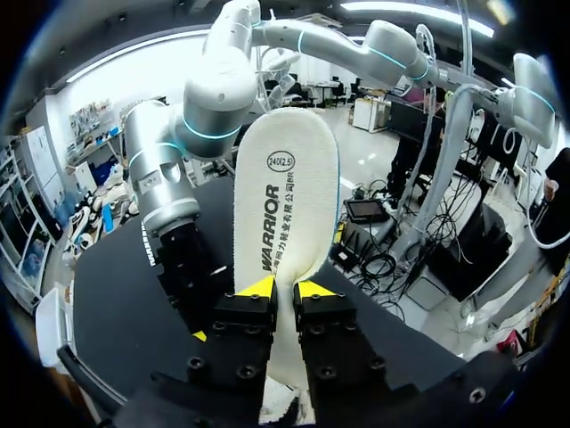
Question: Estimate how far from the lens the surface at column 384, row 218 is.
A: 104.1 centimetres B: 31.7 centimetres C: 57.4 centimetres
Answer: A: 104.1 centimetres

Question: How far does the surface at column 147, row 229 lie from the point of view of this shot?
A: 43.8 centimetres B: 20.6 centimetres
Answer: B: 20.6 centimetres

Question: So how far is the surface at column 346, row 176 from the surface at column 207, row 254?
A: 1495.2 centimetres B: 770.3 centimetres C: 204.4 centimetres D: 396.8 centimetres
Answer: C: 204.4 centimetres

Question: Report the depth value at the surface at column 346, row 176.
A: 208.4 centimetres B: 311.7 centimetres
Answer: A: 208.4 centimetres

